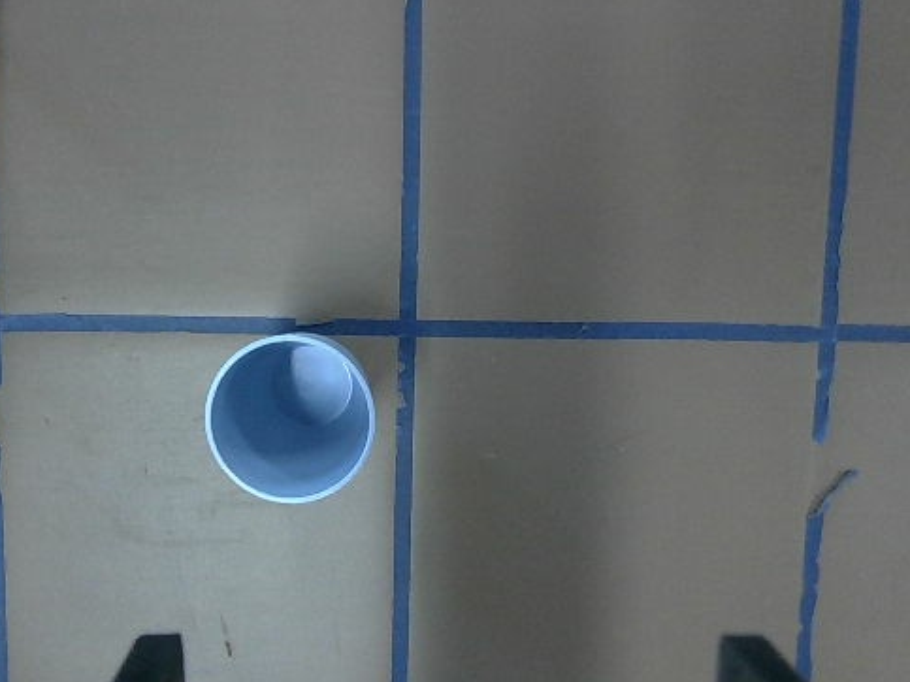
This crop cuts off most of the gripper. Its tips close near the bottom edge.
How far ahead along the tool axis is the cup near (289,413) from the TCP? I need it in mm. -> 347
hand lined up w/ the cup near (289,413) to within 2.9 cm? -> nope
